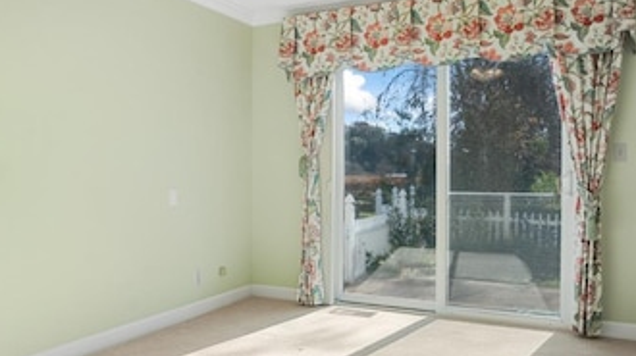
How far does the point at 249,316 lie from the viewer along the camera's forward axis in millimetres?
4507

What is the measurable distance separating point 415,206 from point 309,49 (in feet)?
5.11

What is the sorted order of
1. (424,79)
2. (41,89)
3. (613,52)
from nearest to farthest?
(41,89), (613,52), (424,79)

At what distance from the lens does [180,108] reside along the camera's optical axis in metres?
4.35

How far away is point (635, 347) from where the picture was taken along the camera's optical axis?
387cm

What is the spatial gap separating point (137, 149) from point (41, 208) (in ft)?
2.86

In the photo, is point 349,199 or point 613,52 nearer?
point 613,52

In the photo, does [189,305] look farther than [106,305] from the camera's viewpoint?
Yes

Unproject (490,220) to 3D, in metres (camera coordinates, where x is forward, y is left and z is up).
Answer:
(4.50, -1.29, -0.32)

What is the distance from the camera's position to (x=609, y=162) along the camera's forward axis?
413cm

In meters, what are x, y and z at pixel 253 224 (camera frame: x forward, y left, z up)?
(5.23, 0.59, -0.41)

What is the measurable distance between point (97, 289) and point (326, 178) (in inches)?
84.5

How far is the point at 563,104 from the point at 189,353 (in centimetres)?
300

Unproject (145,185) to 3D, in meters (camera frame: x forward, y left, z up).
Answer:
(4.02, 1.21, -0.05)

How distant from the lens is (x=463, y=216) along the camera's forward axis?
4.59 meters

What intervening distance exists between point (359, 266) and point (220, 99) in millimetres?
1845

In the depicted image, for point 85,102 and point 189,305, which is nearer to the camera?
point 85,102

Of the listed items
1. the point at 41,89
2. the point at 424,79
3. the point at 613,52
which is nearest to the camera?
the point at 41,89

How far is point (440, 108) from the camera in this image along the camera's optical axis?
4.64 meters

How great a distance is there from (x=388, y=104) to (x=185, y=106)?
165cm

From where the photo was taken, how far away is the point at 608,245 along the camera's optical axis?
4140mm

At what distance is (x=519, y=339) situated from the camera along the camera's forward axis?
3995mm

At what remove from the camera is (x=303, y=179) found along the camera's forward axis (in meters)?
4.99
